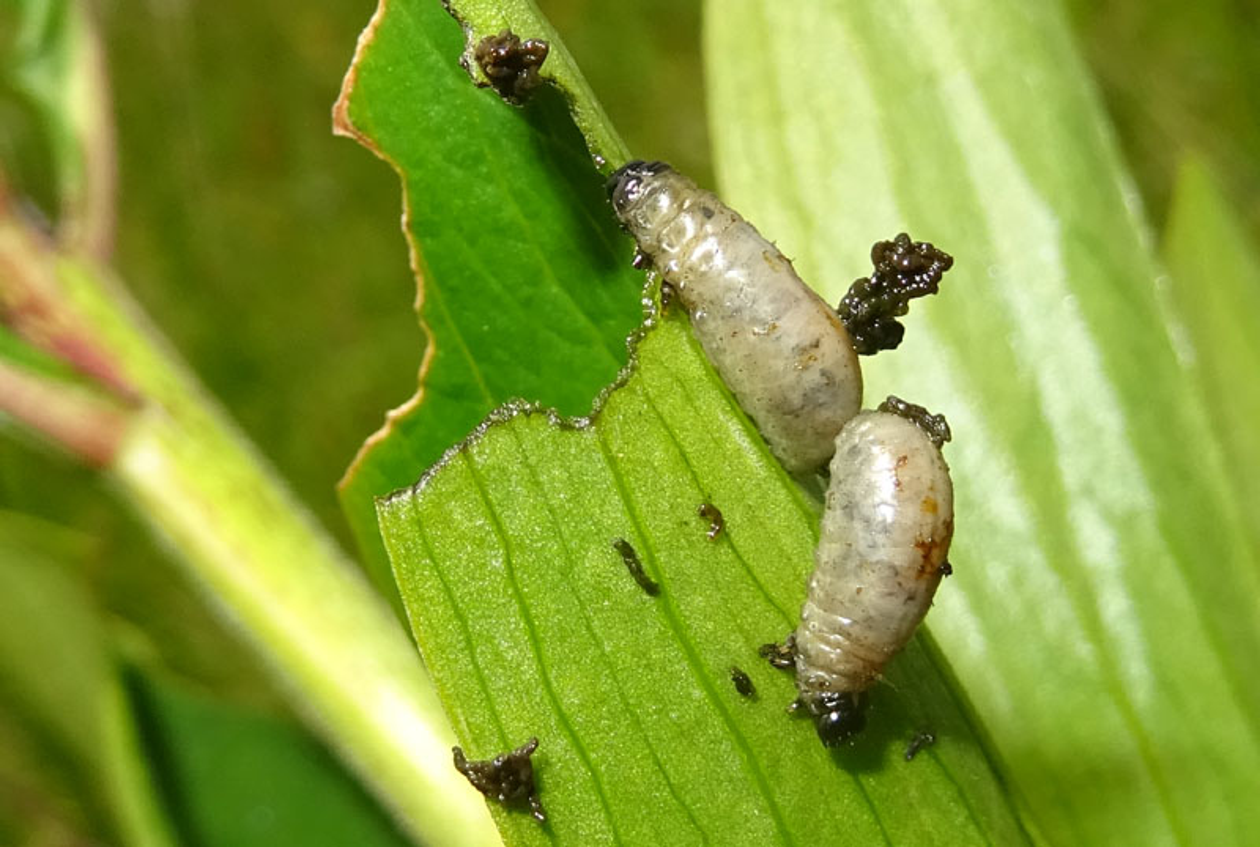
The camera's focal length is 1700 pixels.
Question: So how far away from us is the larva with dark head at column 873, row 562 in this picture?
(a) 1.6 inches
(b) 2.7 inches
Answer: a

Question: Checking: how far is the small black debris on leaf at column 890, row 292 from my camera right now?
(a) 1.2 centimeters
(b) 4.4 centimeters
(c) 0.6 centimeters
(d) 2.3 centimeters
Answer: b

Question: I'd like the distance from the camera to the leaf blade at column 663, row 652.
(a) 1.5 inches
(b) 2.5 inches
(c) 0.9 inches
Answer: a

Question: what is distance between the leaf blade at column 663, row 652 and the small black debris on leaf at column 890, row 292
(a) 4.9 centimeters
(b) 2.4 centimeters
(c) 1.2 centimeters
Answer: c

